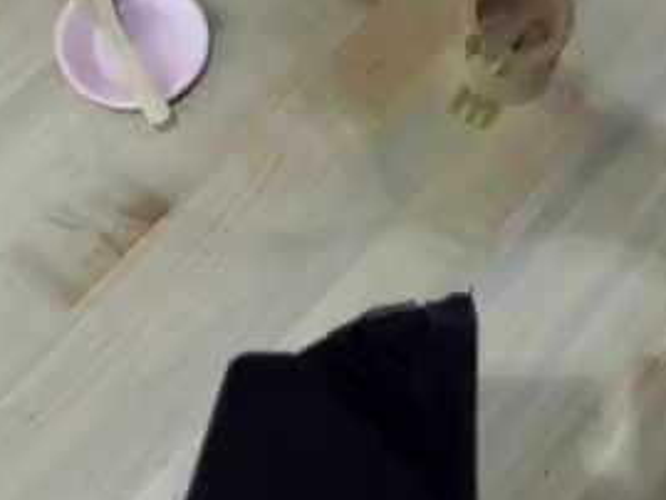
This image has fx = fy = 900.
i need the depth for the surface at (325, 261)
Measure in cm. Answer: 49 centimetres
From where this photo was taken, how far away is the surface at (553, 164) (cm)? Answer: 49 centimetres
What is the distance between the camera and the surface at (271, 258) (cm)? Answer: 49 centimetres
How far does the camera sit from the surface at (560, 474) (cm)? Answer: 46 centimetres
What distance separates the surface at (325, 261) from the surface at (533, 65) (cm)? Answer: 15 centimetres
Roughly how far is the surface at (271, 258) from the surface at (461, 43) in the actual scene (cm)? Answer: 16 centimetres
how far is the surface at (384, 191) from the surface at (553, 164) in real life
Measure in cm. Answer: 10 centimetres
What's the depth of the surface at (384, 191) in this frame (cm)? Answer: 49 centimetres
